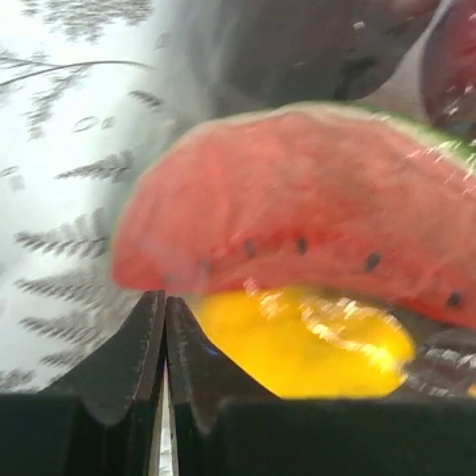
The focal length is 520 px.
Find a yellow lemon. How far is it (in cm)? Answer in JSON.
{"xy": [304, 343], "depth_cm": 16.6}
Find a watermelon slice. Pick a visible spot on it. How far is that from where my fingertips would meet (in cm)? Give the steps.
Where the fingertips would meet: at (164, 305), depth ~ 14.9 cm
Watermelon slice: at (352, 198), depth ~ 15.2 cm
Forward = object depth - fingertip depth = 15.2 - 14.9 = 0.3 cm
Right of the fingertips ~ 5.5 cm
Down from the fingertips ~ -3.1 cm
Distance = sqrt(forward**2 + right**2 + down**2) = sqrt(0.3**2 + 5.5**2 + (-3.1)**2) = 6.3 cm
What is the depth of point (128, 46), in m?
0.194
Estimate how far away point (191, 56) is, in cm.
20.3
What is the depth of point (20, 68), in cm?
18.3
